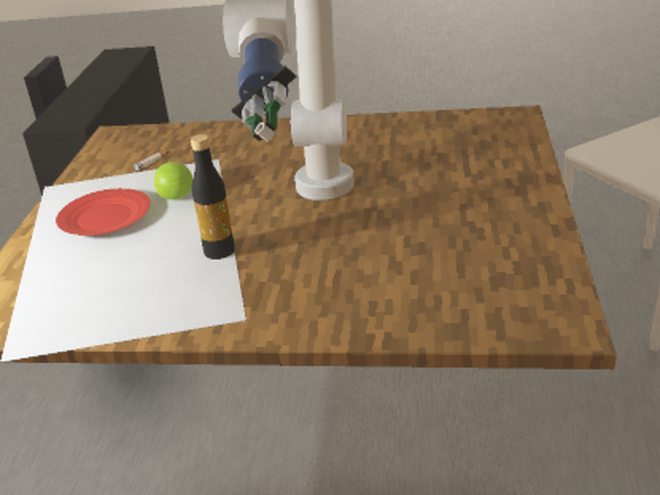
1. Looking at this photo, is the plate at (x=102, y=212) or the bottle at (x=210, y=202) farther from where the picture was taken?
The plate
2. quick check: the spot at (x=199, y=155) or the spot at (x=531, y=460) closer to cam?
The spot at (x=199, y=155)
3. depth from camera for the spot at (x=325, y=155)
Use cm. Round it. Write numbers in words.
One hundred sixty-one centimetres
